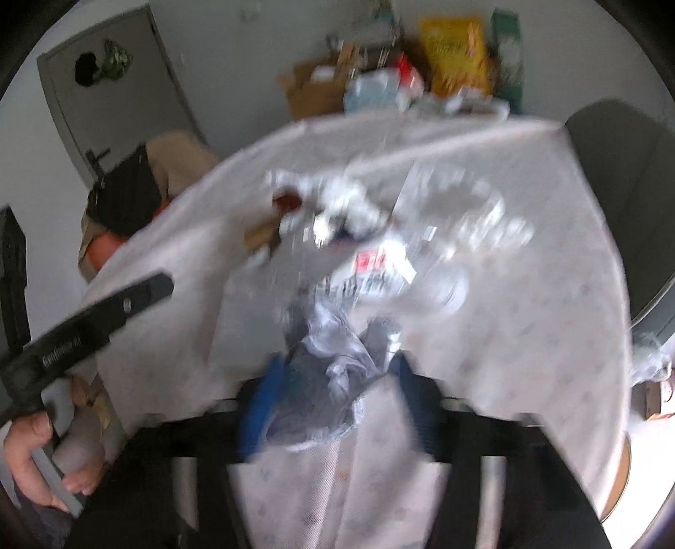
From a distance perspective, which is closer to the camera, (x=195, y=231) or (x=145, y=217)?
(x=195, y=231)

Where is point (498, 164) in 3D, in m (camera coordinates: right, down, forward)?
(0.213, -0.166, 0.266)

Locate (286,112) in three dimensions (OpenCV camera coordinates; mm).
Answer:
(-265, -910, 1093)

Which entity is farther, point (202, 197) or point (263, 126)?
point (263, 126)

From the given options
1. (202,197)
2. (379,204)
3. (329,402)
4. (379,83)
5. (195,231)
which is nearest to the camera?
(329,402)

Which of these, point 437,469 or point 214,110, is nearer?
point 437,469

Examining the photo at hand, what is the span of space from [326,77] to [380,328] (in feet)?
2.21

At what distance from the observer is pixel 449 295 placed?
0.16 meters

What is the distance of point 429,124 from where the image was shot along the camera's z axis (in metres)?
0.34

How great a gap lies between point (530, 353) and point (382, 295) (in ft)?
0.35

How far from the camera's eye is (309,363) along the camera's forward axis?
111 millimetres

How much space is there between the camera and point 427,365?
141mm

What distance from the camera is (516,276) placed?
16.0cm

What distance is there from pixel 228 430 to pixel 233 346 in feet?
0.41

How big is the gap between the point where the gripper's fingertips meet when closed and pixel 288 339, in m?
0.03

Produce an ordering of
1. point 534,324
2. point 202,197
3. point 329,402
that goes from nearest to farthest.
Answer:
point 329,402
point 534,324
point 202,197

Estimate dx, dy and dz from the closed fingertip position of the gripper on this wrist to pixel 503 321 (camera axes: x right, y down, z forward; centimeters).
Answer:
(10.7, -1.6, 1.4)

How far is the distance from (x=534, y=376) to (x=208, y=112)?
1.92 meters

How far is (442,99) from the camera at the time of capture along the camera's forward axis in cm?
44.9

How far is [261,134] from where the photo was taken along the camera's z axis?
1267mm

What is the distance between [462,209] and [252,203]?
24.9 centimetres

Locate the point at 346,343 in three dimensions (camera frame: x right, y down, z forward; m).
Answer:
(0.004, 0.023, 0.109)

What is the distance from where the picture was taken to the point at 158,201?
57.0 centimetres

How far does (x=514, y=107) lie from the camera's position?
0.48m

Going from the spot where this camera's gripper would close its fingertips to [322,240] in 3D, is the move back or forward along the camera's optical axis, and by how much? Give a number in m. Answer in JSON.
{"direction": "forward", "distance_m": 0.050}

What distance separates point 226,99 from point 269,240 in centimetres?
155.7

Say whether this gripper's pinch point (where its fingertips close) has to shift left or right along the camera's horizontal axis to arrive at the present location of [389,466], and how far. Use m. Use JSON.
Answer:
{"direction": "right", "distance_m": 0.026}
